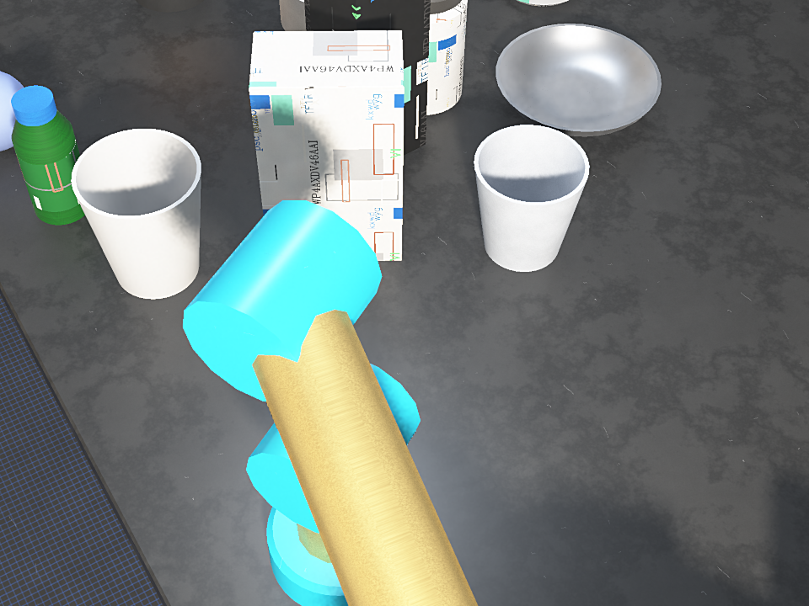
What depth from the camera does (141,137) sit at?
0.883m

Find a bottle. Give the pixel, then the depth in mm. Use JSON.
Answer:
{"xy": [45, 155], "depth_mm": 901}

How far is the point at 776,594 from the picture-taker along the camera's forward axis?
766mm

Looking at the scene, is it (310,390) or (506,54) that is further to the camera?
(506,54)

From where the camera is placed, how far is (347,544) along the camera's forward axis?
0.532 meters

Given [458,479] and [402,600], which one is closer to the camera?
[402,600]

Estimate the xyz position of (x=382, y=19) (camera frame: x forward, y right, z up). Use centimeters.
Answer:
(88.8, -1.6, 20.7)

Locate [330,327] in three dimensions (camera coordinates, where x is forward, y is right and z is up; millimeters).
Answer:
(572, -35, -12)

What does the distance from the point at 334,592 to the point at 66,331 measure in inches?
11.98

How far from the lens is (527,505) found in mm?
804

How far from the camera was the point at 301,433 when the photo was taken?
55.4 centimetres

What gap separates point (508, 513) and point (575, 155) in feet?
0.897

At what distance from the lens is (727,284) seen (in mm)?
927

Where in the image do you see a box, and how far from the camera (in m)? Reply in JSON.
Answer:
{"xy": [333, 126], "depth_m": 0.829}

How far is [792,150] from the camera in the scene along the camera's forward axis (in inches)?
40.23

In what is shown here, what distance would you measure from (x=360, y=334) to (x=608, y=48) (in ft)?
1.224

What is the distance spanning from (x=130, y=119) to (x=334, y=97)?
29.6cm

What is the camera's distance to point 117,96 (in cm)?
105.5

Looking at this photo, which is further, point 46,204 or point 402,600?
point 46,204
